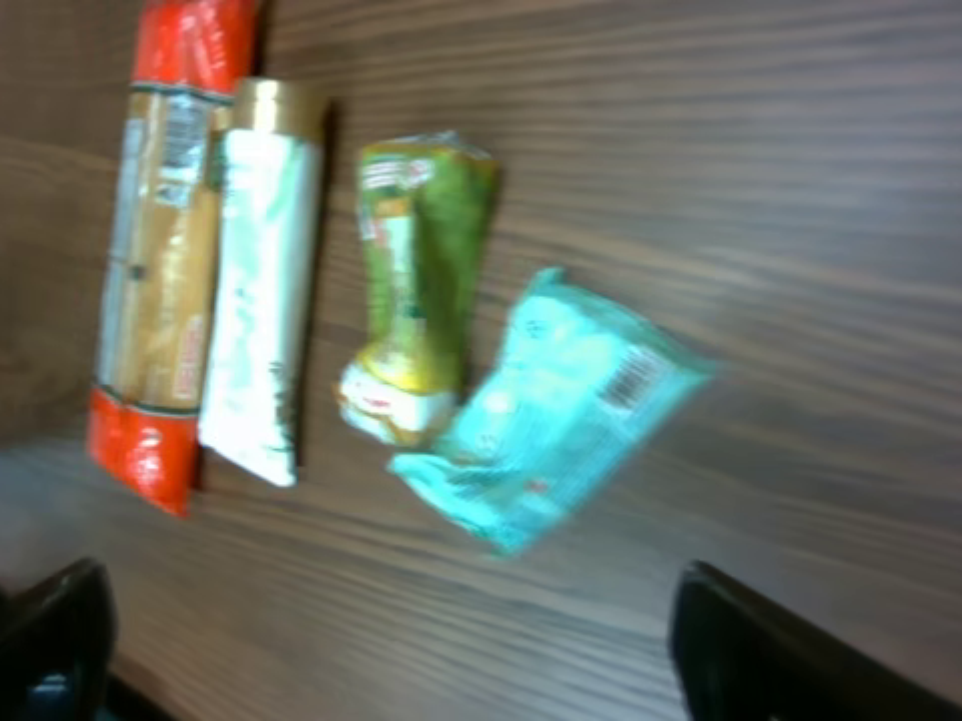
From the camera's view, the packet at pixel (427, 177) is not on which side of the pale green wipes pack at pixel (592, 379): left or right?
Right
Looking at this photo, which side of the pale green wipes pack at pixel (592, 379) holds the packet at pixel (427, 177), right or left?
Left
